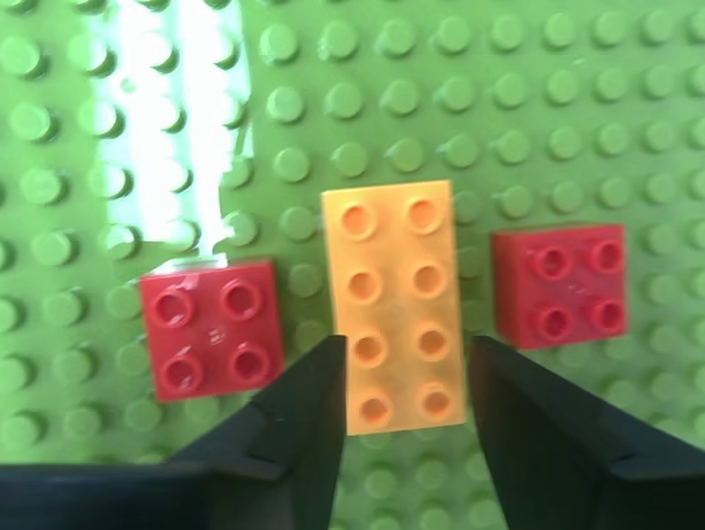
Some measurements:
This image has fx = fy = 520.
camera range to the surface at <561, 314>: 13.8 centimeters
depth of the surface at <109, 322>: 14.3 centimeters
distance from camera to the surface at <354, 205>: 12.4 centimeters
depth to the surface at <51, 45>: 13.3 centimeters
camera-to-surface at <176, 357> distance: 12.4 centimeters
